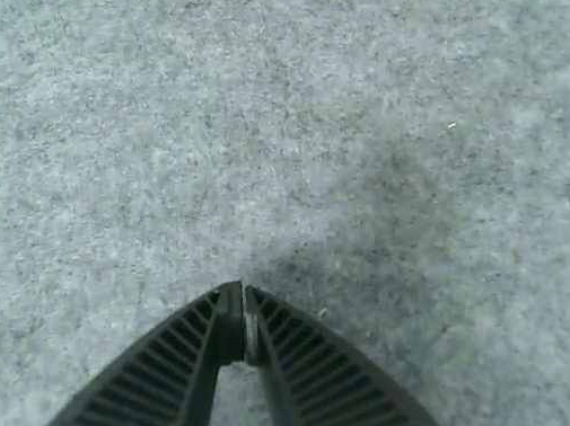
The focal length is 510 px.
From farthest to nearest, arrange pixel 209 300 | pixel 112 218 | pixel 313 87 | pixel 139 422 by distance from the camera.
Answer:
1. pixel 313 87
2. pixel 112 218
3. pixel 209 300
4. pixel 139 422

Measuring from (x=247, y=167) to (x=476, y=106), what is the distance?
9.0 centimetres

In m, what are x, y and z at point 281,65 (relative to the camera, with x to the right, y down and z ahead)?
(-0.001, -0.060, 0.207)

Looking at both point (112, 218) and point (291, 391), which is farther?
point (112, 218)

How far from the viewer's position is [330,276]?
0.171 metres

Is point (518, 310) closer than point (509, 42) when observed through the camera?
Yes

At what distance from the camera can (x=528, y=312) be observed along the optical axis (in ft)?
0.539

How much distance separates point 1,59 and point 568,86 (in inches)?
9.00

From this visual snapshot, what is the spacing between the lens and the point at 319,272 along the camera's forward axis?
0.562ft

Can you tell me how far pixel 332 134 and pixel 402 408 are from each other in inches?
4.93

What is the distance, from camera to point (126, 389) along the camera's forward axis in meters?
0.093

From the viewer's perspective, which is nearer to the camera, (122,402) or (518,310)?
(122,402)

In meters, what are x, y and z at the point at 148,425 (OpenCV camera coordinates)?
(-0.022, 0.035, 0.083)

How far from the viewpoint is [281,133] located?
0.635 ft

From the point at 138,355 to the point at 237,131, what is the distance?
0.368 feet

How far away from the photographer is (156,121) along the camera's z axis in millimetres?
198

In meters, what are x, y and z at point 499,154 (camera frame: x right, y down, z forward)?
(0.078, -0.021, 0.187)

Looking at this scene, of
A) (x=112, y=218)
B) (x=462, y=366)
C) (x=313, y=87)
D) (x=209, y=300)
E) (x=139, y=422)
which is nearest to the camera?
(x=139, y=422)

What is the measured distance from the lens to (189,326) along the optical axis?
112 mm

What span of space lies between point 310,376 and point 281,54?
14.9 centimetres

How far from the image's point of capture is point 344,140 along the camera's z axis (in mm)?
192

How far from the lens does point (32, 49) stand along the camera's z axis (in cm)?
21.4

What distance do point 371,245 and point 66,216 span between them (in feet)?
0.358
